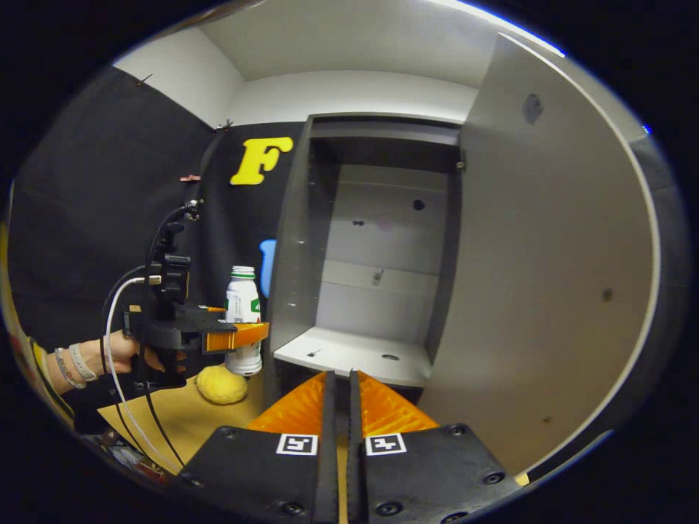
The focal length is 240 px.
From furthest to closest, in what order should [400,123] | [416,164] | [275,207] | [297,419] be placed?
[275,207], [416,164], [400,123], [297,419]

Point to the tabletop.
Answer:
[180,419]

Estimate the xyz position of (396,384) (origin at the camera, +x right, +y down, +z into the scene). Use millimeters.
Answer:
(89, 256, 370)

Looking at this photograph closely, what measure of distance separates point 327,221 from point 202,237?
0.61 m

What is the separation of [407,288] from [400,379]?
1.028ft

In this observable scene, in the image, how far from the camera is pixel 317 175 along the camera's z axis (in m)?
0.53

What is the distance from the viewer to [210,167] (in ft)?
2.95

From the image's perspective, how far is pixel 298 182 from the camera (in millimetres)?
444

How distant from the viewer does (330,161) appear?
0.61 metres

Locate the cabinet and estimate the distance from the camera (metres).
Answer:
(376, 241), 0.669 metres

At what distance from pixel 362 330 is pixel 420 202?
1.515 ft

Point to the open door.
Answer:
(551, 292)

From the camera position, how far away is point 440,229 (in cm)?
63.6

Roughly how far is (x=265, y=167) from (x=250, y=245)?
1.287 feet

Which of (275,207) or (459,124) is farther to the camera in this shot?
(275,207)

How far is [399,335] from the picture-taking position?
2.052ft

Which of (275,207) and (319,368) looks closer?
(319,368)

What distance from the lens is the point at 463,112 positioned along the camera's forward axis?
3.111ft

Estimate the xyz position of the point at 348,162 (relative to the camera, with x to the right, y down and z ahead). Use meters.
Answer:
(-0.002, -0.351, 0.665)

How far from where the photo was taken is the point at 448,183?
0.63 meters
